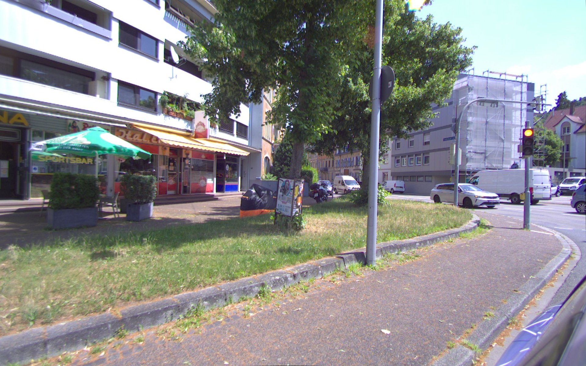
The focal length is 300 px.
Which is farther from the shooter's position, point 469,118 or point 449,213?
point 469,118

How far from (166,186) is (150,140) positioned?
8.36 feet

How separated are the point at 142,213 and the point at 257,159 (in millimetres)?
15979

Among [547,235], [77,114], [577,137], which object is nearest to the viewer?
[547,235]

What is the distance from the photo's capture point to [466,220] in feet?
29.4

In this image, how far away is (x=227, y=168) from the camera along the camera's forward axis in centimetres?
2171

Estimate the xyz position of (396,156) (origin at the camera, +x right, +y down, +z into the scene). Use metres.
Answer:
(17.50, -3.69, 49.47)

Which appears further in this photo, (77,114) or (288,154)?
(288,154)

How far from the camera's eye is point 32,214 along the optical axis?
32.2 feet

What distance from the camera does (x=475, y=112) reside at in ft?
115

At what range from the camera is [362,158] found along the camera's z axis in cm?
1332

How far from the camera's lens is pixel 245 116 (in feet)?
79.4

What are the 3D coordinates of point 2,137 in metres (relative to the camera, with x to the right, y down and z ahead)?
(-10.65, -1.51, 11.26)

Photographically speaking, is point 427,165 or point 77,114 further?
point 427,165

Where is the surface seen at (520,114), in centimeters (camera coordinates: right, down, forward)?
(2808, -758, 3672)

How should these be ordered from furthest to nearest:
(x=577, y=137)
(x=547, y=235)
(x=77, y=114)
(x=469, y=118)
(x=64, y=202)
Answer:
(x=577, y=137), (x=469, y=118), (x=77, y=114), (x=547, y=235), (x=64, y=202)

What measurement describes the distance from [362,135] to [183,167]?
14.3 meters

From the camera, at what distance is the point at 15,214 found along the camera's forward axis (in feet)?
32.0

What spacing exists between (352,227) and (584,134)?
67.0 meters

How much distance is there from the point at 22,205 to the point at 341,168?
66.1m

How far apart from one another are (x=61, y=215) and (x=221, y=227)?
413cm

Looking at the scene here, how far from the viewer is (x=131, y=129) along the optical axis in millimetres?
14164

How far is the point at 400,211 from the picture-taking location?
10.7m
